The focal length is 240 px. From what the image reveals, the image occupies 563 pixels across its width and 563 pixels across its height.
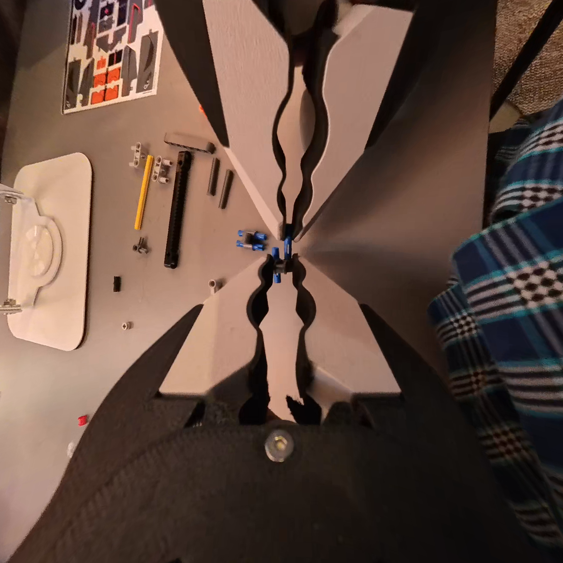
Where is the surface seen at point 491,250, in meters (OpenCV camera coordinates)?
(0.050, -0.007, 0.056)

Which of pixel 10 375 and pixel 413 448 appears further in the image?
pixel 10 375

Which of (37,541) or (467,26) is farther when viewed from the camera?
(467,26)

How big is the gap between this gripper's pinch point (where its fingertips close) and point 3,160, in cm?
47.2

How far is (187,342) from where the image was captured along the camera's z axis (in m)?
0.078

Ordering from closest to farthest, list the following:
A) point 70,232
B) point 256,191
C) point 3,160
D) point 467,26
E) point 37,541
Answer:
point 37,541, point 256,191, point 467,26, point 70,232, point 3,160

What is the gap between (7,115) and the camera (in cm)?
33.7

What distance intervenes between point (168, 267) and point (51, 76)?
320 millimetres

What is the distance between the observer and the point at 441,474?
4.5 cm

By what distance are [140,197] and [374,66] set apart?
0.222 m

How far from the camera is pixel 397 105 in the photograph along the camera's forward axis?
9.0 centimetres

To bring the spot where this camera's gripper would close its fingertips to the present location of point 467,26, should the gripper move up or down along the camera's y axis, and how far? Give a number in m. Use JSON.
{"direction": "up", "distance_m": 0.130}

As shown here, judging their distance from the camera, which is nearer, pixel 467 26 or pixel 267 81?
pixel 267 81

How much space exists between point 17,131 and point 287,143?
413mm

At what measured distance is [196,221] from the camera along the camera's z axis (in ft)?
0.680

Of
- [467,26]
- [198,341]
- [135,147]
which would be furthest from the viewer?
[135,147]

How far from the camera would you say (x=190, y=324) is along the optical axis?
85 millimetres

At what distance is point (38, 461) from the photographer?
11.52 inches

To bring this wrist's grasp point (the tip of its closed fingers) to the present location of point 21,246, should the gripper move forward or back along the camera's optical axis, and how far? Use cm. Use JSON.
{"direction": "forward", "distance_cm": 15.2}

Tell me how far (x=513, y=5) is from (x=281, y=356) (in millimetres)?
1186

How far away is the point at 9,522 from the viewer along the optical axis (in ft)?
1.038

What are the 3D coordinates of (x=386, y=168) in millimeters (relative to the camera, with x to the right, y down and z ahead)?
(66, -72, 150)

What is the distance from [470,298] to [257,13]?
101 mm

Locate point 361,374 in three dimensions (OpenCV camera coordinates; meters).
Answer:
(0.023, 0.026, 0.068)

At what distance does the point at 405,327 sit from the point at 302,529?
12.8 centimetres

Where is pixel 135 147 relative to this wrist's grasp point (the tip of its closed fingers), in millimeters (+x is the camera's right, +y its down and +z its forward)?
(-140, -114, 75)

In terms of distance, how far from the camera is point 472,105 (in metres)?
0.133
